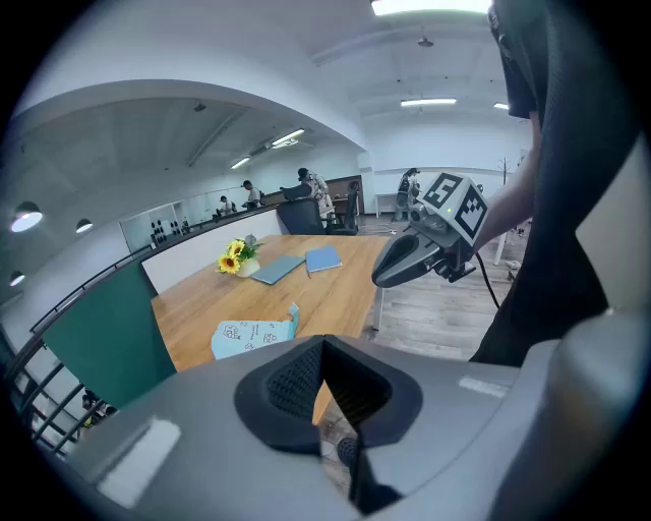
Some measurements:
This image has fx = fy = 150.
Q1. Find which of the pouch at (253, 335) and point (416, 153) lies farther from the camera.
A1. point (416, 153)

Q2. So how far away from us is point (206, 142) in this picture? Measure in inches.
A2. 119.3 in

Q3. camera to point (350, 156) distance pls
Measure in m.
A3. 4.153 m

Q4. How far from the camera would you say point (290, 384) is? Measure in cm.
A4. 6.6 cm

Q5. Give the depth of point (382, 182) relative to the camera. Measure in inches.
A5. 161.0 in

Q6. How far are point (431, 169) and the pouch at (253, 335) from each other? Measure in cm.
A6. 497.6 cm

